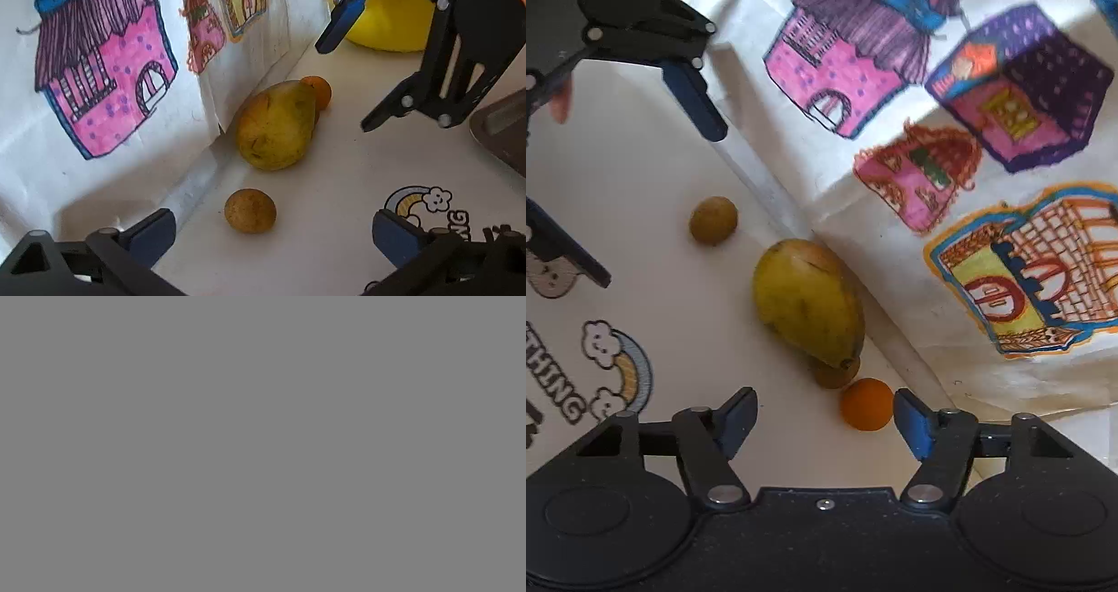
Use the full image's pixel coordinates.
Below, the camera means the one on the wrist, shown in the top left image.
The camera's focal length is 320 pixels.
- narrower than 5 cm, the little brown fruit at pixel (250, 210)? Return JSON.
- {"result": true}
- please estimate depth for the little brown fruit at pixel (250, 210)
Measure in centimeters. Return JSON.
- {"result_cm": 17.6}
